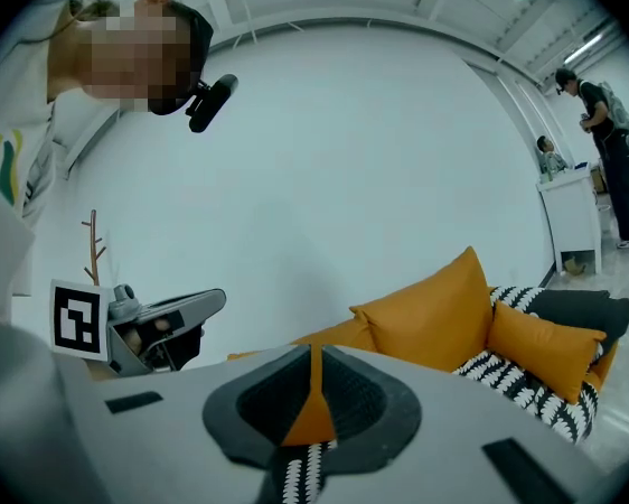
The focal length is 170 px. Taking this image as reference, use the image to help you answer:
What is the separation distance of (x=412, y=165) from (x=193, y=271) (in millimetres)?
1132

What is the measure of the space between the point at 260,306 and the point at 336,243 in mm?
396

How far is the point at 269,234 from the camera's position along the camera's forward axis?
67.0cm

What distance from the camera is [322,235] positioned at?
673 mm

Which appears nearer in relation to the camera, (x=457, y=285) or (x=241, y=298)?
(x=457, y=285)

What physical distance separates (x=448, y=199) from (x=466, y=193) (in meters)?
0.15

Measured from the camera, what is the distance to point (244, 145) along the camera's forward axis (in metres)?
0.70

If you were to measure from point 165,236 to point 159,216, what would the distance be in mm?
120

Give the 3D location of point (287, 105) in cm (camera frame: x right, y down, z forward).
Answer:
(-14.0, -75.7, 72.0)

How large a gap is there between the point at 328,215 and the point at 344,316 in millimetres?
410

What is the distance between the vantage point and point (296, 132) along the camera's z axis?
0.71 m

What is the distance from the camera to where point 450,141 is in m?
0.73

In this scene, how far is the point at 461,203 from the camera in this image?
27.55 inches

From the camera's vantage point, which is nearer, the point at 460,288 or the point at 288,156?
the point at 460,288

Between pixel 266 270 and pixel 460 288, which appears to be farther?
pixel 266 270

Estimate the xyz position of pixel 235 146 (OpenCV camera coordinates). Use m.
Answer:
(-0.376, -0.511, 0.700)

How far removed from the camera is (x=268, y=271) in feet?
2.15

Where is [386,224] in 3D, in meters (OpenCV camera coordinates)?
(0.305, -0.117, 0.683)

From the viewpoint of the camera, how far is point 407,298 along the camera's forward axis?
479mm

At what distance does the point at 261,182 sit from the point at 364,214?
18.09 inches

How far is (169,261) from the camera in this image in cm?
65.8
